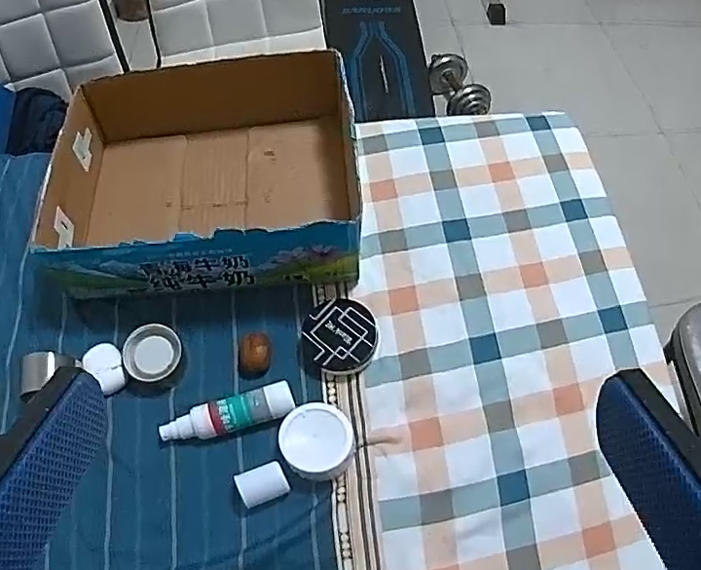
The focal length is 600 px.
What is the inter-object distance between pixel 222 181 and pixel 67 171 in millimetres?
185

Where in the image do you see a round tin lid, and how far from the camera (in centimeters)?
(151,355), 57.1 centimeters

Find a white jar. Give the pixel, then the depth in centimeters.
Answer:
[314,439], 51.5 centimeters

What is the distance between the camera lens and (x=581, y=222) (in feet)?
2.13

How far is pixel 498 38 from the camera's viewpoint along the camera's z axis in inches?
73.80

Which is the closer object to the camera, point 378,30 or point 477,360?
point 477,360

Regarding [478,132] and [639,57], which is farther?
[639,57]

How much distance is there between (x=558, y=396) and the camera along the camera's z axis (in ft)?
1.81

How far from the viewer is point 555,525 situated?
49.0 centimetres

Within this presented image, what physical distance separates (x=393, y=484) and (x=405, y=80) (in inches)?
51.34

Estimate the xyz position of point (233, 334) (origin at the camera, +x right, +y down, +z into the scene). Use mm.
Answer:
(-118, 52, 601)

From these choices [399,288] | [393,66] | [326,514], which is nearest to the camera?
[326,514]

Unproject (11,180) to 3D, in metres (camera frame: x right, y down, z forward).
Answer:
(-0.450, -0.124, 0.698)

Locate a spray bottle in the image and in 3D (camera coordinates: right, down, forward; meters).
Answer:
(227,415), at (-0.111, 0.120, 0.531)

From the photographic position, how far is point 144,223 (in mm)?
668

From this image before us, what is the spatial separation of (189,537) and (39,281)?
340 mm

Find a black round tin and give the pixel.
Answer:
(341, 337)

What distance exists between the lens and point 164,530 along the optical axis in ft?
1.64

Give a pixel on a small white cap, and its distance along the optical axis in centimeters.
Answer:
(258, 483), 50.0 centimeters

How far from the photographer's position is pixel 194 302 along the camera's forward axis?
24.38 inches

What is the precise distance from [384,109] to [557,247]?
1.03m

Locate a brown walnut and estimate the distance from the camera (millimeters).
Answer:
(256, 352), 569 millimeters

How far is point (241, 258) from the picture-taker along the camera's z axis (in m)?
0.56
